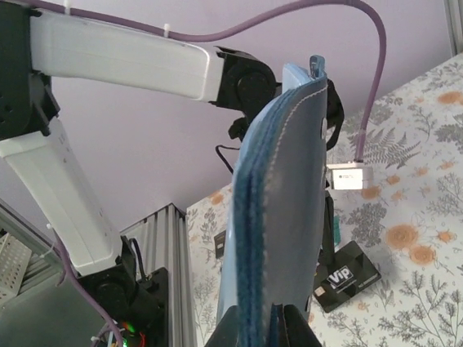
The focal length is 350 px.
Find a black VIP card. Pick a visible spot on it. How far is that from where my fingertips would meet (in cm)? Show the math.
Where the fingertips would meet: pixel (267, 323), depth ≈ 9.5 cm
Black VIP card: pixel (349, 275), depth ≈ 41.7 cm
Ahead = object depth − fingertip depth = 41.7 − 9.5 = 32.2 cm
Right of the fingertips ≈ 10.4 cm
Down from the fingertips ≈ 5.7 cm
Total distance = √(ahead² + right² + down²) = √(32.2² + 10.4² + 5.7²) = 34.3 cm
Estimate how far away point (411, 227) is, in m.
0.466
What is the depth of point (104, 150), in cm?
71.6
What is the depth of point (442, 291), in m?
0.386
